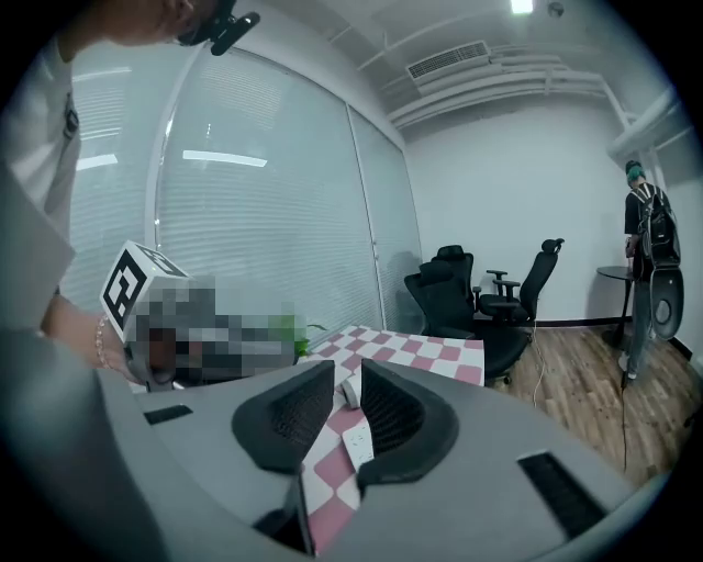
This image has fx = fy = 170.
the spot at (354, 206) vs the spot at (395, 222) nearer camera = The spot at (354, 206)
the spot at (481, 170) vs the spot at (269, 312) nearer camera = The spot at (269, 312)
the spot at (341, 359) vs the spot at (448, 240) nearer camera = The spot at (341, 359)
